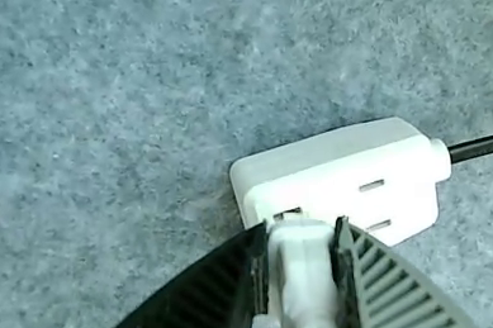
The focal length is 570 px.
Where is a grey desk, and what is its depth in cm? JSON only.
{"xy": [99, 48], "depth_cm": 12.9}
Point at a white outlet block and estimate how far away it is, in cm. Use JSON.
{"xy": [345, 176], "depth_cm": 13.7}
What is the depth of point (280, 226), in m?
0.126
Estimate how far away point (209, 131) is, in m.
0.142
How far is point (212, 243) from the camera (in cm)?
15.2
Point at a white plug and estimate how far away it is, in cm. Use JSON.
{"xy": [307, 295], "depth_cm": 11.2}
